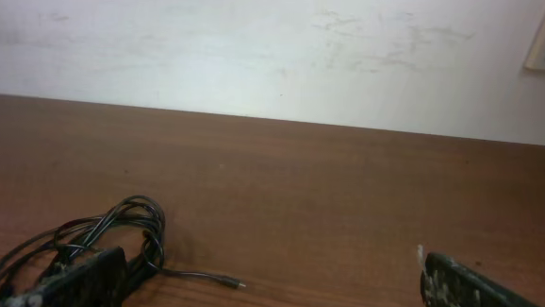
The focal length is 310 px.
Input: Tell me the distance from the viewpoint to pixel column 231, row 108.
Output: Estimated at 25.1in.
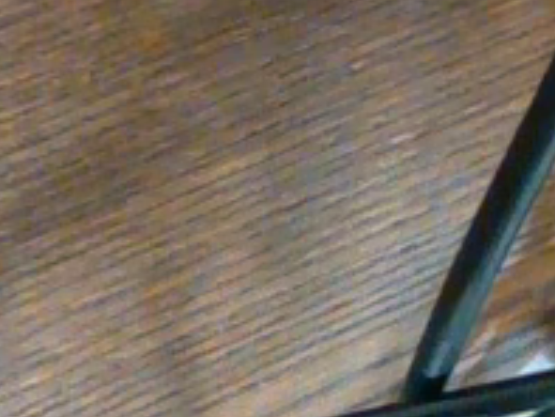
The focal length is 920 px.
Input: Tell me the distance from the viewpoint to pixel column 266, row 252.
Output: Estimated at 4.5in.
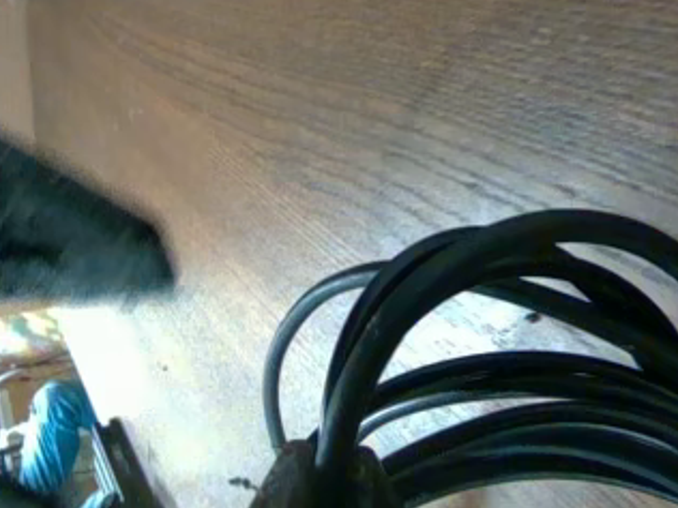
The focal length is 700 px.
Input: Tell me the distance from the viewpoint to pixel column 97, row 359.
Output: Estimated at 25.4in.
